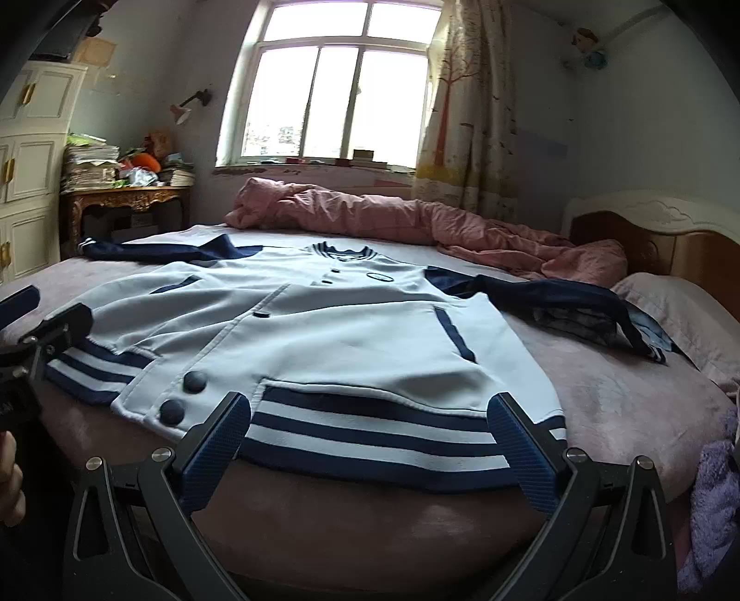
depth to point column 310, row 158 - 151.1 cm
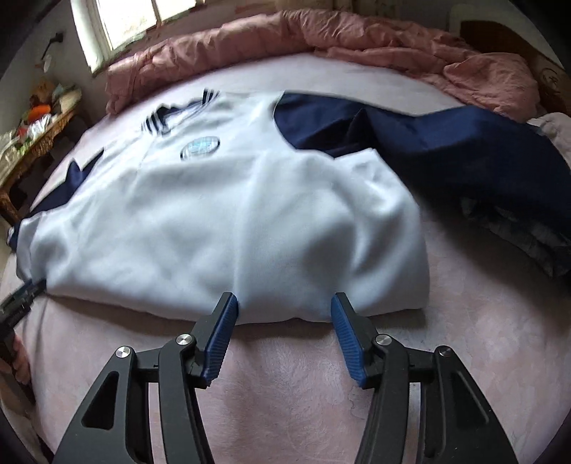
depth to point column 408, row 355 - 6.7 cm
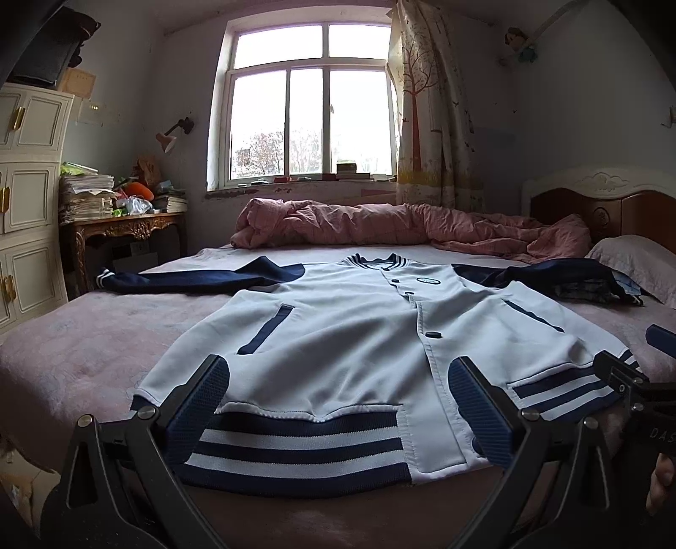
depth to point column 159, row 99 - 129.1 cm
